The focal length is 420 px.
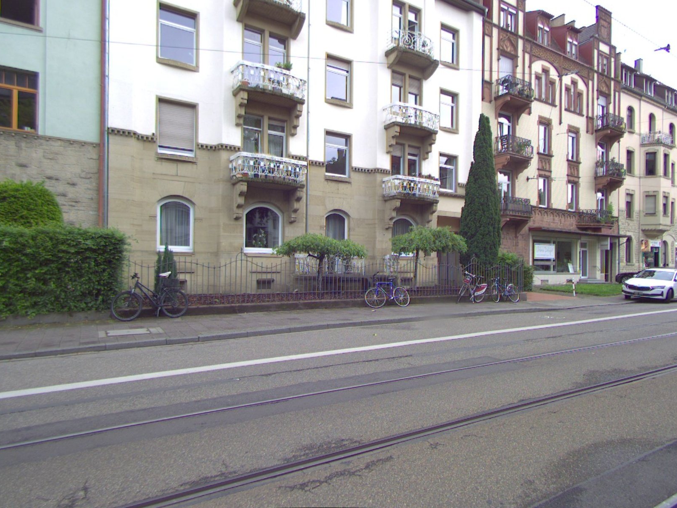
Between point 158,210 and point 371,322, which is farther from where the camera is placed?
point 158,210

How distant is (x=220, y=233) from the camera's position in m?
16.5

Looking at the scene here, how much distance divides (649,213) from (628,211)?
1.83m

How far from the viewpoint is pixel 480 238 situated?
17.1 meters

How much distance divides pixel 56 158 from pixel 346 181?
38.9 feet

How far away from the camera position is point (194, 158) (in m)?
16.4

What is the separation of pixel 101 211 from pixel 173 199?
2.64m

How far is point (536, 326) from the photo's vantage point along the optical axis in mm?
10086

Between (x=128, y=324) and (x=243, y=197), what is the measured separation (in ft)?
29.6

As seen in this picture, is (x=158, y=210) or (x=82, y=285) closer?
(x=82, y=285)

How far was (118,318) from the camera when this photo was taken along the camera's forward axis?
362 inches

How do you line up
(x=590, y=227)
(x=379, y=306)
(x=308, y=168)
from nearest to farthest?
(x=379, y=306) → (x=308, y=168) → (x=590, y=227)

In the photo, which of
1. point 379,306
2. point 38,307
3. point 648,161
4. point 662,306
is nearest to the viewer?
point 38,307

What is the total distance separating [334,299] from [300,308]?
1.15 metres

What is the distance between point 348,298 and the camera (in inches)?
511

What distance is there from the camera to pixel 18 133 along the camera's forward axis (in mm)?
13303

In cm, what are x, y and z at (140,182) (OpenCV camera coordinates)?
(-739, -256, 1533)

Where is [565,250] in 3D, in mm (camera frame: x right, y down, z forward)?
(18259, -237, 34118)

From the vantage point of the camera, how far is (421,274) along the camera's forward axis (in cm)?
2228

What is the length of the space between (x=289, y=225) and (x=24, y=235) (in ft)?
34.7

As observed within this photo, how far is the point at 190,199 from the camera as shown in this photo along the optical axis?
16275 mm

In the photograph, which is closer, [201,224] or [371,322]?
[371,322]

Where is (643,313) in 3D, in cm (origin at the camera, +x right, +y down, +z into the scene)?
(934, 175, 1306)
